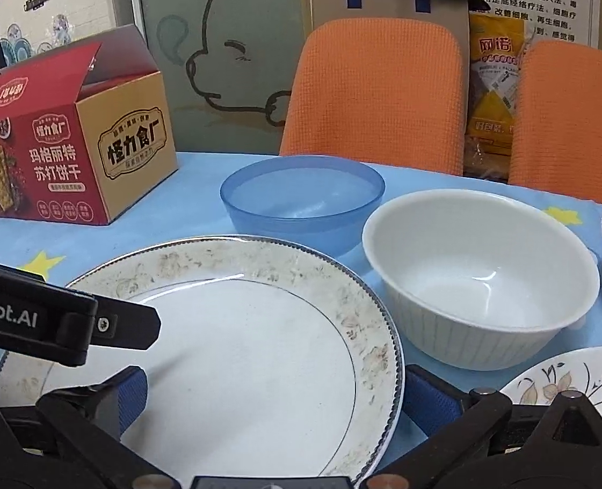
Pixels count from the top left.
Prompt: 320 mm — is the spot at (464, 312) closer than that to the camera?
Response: Yes.

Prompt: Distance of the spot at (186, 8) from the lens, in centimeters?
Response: 129.2 cm.

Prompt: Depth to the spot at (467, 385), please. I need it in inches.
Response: 6.3 in.

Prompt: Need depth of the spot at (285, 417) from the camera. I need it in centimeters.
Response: 14.9 cm.

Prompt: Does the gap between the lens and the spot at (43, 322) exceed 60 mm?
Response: Yes.

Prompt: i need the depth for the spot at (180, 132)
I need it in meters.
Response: 1.602 m.

